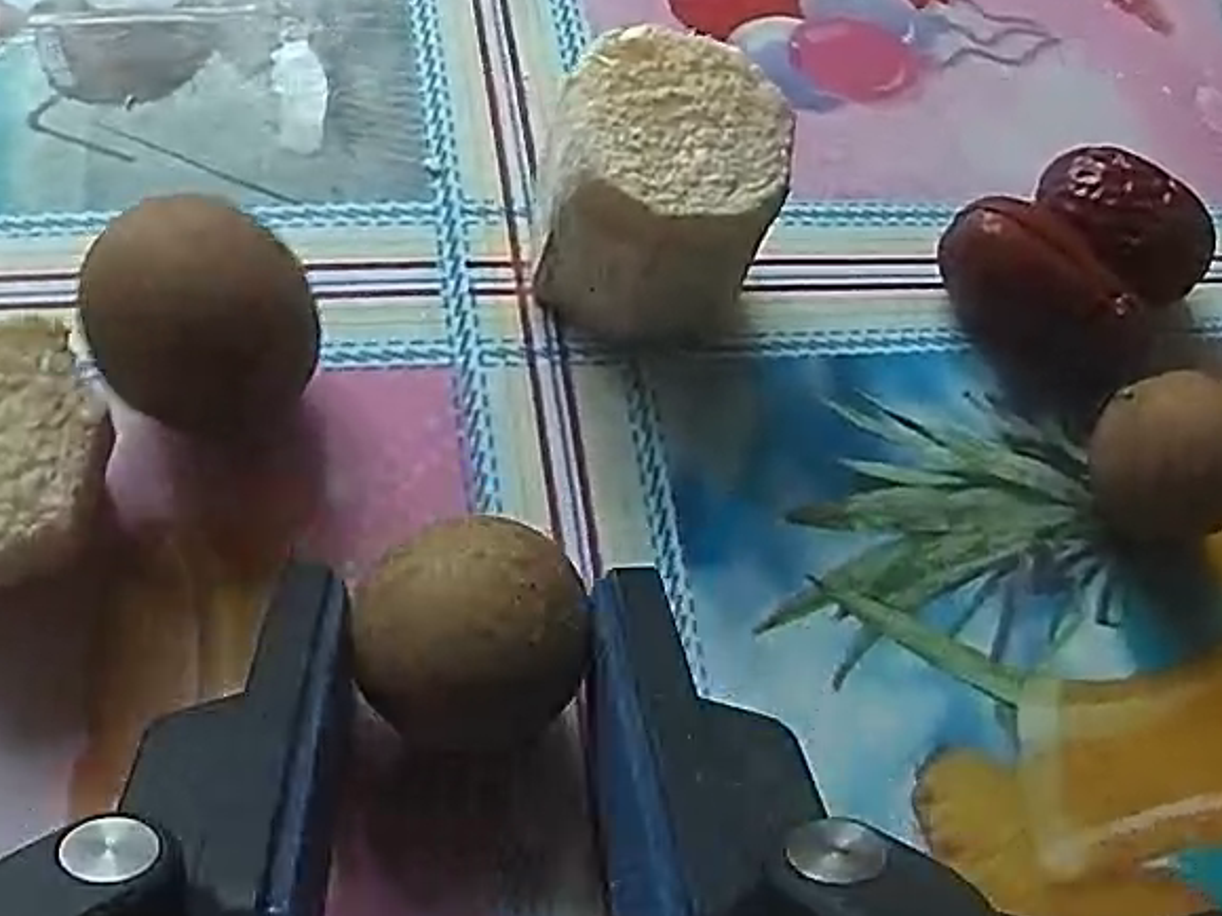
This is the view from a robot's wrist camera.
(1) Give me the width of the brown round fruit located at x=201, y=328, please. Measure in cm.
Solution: 3 cm
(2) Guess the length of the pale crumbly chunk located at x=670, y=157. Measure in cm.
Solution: 4 cm
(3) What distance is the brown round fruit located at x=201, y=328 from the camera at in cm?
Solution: 13 cm
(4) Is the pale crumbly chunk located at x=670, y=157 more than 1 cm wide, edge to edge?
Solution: Yes
